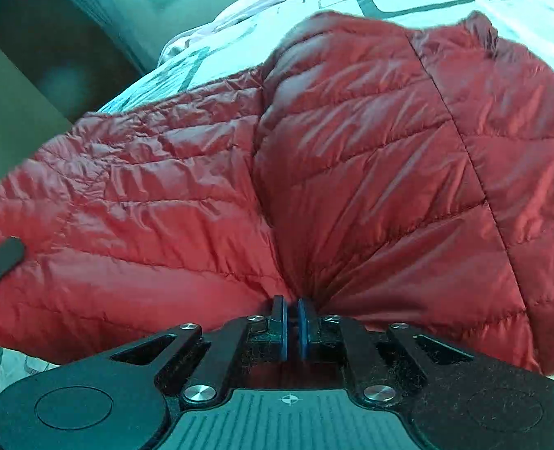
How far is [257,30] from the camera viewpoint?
0.469 meters

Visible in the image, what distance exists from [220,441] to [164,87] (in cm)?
58.6

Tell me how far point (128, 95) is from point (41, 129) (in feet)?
5.247

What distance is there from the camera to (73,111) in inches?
64.20

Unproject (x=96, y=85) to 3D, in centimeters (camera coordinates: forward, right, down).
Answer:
(152.6, -113.5, -87.0)

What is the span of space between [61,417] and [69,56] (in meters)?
2.085

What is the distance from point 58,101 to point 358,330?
2272 millimetres

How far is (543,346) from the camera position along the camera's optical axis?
0.086 metres

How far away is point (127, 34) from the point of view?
1297 millimetres

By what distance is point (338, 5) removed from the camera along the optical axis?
38.8cm

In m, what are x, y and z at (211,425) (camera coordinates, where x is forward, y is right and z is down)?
(0.047, -0.013, 0.037)

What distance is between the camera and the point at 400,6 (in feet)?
1.015

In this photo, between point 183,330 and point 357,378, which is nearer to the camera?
point 357,378

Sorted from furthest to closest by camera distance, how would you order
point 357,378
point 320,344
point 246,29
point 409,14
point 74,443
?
point 246,29
point 409,14
point 320,344
point 357,378
point 74,443

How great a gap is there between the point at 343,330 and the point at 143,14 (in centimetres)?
190.1

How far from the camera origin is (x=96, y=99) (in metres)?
1.599

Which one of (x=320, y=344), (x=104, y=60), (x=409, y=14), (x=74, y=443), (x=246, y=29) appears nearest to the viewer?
(x=74, y=443)

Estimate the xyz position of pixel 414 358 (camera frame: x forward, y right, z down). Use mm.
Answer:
(64, 34, 33)

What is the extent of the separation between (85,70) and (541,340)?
2.116 meters

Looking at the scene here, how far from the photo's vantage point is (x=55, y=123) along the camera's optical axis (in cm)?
160.6

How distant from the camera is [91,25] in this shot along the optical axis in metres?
1.209

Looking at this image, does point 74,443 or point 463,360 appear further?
point 463,360

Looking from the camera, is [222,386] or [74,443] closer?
[74,443]
